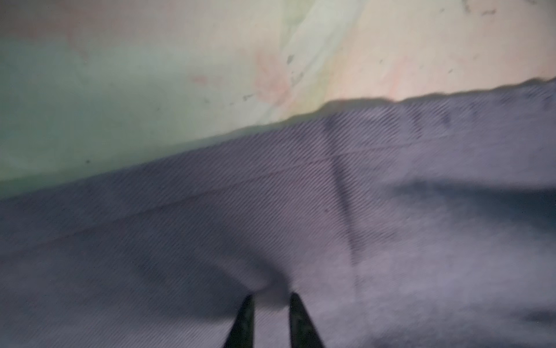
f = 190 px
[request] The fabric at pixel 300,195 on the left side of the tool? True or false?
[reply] false
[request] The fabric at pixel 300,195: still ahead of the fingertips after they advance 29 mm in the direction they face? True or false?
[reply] false
